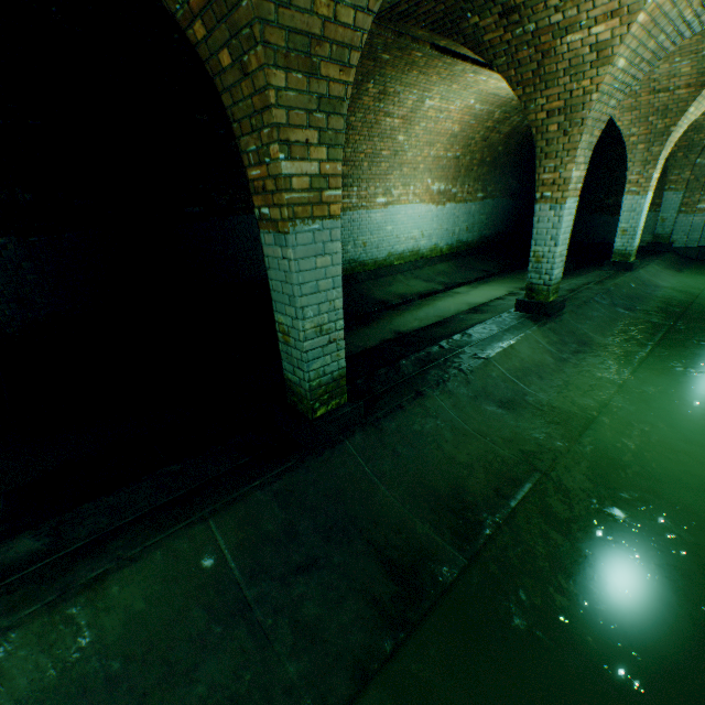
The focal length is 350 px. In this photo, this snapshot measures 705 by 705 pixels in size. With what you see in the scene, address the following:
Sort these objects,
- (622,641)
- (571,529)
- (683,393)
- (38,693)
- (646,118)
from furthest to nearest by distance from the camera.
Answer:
(646,118) → (683,393) → (571,529) → (622,641) → (38,693)

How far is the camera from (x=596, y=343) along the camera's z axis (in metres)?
5.68

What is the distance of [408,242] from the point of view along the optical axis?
10703 millimetres

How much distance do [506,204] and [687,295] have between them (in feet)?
24.7

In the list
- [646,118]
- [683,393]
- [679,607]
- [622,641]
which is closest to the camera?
[622,641]

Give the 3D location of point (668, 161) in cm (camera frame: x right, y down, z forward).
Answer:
(994, -602, 1110)

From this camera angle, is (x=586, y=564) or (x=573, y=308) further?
(x=573, y=308)

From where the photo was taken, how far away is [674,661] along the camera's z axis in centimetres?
198

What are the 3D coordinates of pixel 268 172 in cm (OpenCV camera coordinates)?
(-58, -124, 243)

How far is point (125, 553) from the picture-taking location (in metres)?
2.24

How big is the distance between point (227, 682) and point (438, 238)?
38.6 ft

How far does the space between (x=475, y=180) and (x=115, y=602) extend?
1354 centimetres

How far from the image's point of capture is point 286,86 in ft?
6.98

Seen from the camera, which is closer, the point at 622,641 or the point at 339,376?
the point at 622,641

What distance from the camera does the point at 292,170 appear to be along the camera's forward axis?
7.72 ft

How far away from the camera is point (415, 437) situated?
345 cm

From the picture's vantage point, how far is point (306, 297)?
2742 millimetres

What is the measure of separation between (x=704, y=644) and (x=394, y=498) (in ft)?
6.43

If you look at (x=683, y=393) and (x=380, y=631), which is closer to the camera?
(x=380, y=631)

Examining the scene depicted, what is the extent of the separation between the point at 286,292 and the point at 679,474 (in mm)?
3908

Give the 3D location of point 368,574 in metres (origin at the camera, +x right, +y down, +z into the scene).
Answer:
(0.11, 1.50, 2.38)

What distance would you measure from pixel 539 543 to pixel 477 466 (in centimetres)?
75

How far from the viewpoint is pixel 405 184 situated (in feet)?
32.6
